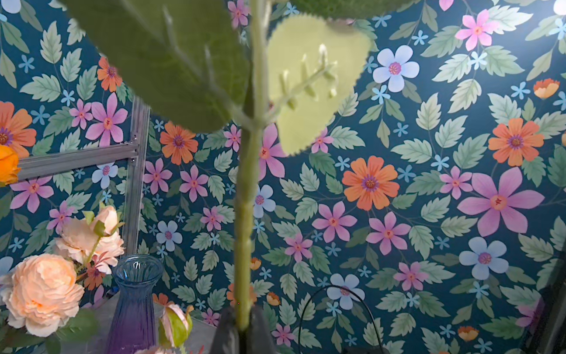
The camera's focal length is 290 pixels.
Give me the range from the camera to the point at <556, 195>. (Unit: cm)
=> 65.4 cm
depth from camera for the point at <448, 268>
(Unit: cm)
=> 72.0 cm
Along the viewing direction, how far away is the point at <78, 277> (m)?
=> 0.314 m
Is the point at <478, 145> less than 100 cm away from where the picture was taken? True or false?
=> true
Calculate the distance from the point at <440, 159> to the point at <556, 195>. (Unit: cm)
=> 21.0 cm
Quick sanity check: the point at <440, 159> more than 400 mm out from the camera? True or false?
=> true
